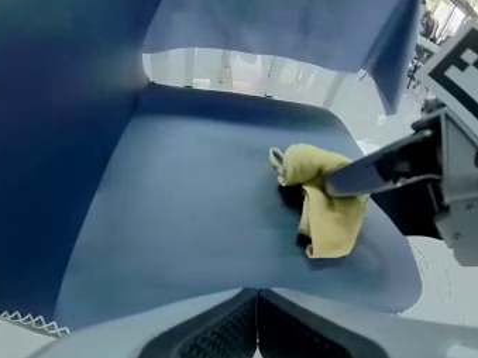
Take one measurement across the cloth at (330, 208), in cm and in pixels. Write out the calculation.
Actual size ≈ 12.3 cm
Opposite edges: (305, 144), (348, 253)
Size in pixels = √((348 - 305)² + (253 - 144)²) = 117 px
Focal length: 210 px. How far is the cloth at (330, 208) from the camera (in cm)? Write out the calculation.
Distance = focal length × actual size / size in pixels = 210 × 12.3 / 117 = 22.1 cm
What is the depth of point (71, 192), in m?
0.153
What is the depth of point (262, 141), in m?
0.297
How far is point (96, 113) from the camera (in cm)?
18.6
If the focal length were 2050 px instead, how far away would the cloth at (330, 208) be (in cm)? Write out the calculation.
Distance = focal length × actual size / size in pixels = 2050 × 12.3 / 117 = 215.5 cm
